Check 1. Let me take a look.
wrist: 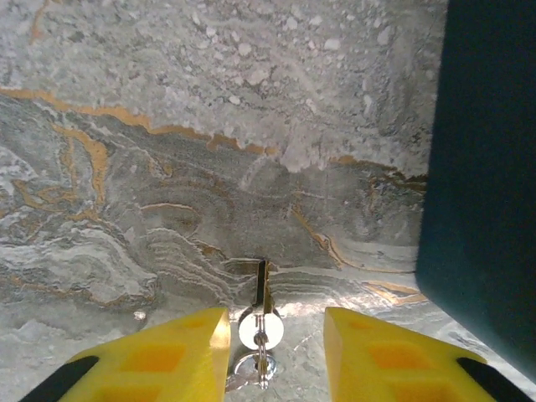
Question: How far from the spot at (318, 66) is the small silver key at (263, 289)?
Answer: 6.8 centimetres

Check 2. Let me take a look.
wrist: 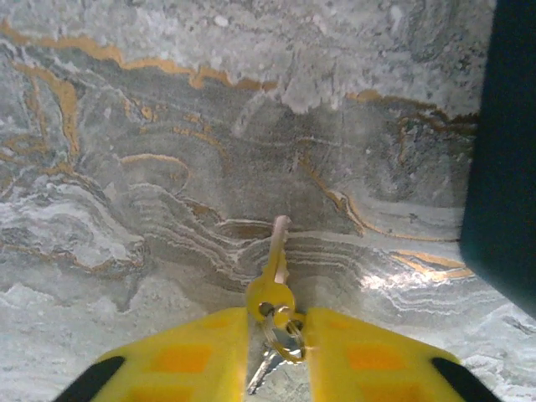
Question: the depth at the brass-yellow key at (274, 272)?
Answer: 8.6 centimetres

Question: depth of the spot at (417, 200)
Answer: 8.6 centimetres

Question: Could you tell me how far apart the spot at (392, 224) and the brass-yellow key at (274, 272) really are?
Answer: 3.4 centimetres

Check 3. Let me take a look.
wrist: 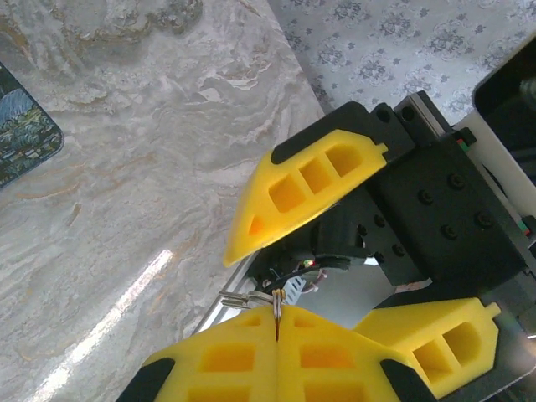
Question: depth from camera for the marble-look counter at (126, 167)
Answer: 35.7 centimetres

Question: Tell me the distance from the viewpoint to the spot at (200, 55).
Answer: 44.0 centimetres

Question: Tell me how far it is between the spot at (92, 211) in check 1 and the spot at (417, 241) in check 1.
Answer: 10.2 centimetres

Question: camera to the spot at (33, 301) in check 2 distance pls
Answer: 9.3 centimetres

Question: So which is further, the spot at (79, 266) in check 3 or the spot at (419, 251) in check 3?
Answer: the spot at (79, 266) in check 3

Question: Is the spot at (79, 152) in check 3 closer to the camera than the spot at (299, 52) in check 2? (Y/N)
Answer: N

